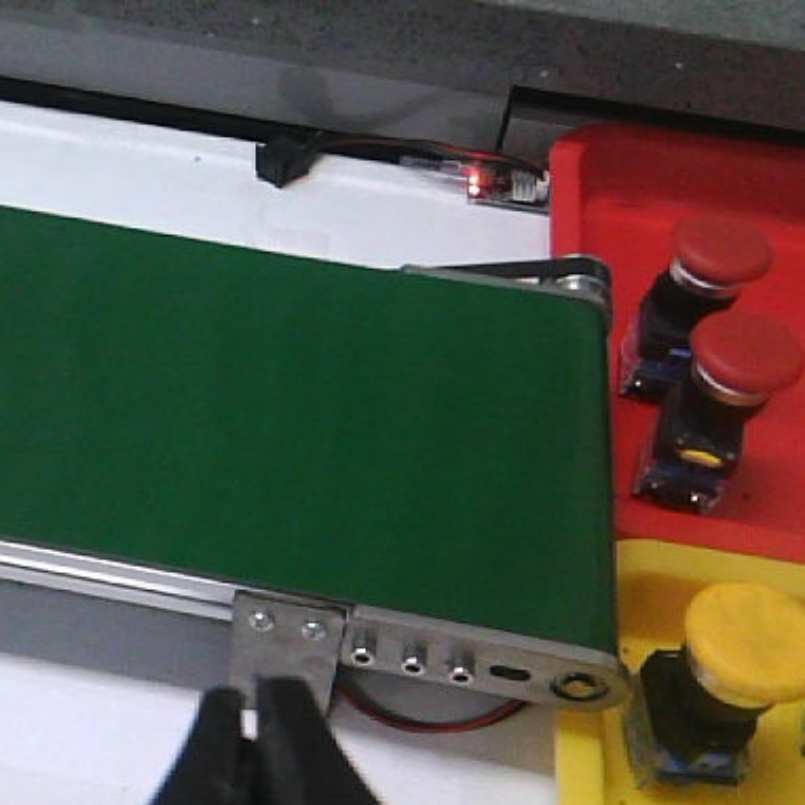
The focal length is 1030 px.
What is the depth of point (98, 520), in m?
0.314
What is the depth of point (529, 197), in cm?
53.0
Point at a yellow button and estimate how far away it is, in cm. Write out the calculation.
Position in the image: (755, 643)
Opposite edges: (756, 584), (756, 704)
Size in the image = 704 - 584 = 120 px
Actual size: about 3.5 cm
Depth = focal length * actual size / size in the image = 1030 * 3.5 / 120 = 30.0 cm
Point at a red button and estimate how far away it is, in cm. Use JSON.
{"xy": [719, 248], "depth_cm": 39.5}
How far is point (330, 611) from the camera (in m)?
0.301
